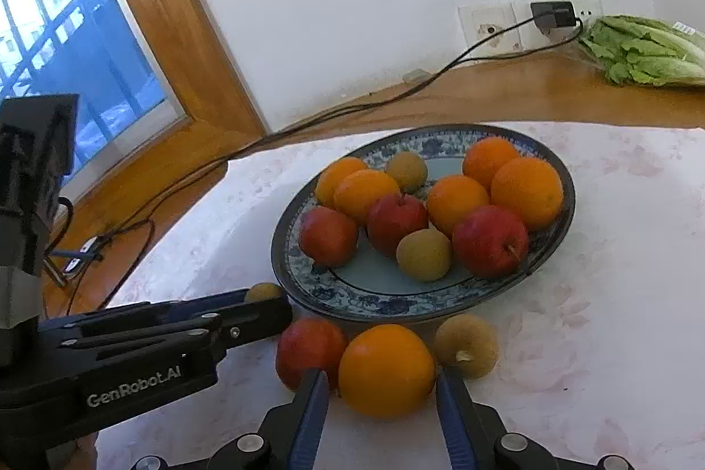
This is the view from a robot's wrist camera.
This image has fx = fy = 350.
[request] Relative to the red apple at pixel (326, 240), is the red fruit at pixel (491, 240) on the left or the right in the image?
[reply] right
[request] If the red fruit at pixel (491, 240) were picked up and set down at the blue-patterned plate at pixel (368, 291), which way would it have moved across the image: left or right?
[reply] left
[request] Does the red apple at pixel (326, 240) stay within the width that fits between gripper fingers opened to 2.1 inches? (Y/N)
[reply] Y.
